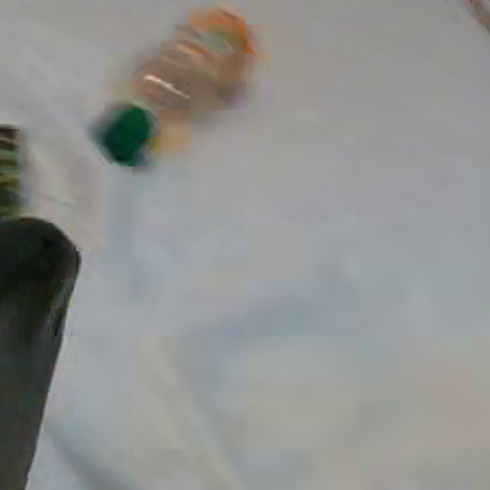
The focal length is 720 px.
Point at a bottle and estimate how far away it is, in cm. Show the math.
Position in the image: (204, 62)
Edges: (148, 59), (202, 117)
Apparent span = sqrt((202 - 148)**2 + (117 - 59)**2) = 79 px
Real span ~ 5.3 cm
Distance = focal length * real span / apparent span = 720 * 5.3 / 79 = 48.3 cm
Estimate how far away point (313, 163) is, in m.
0.451
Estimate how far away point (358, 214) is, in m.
0.407
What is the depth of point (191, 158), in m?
0.418
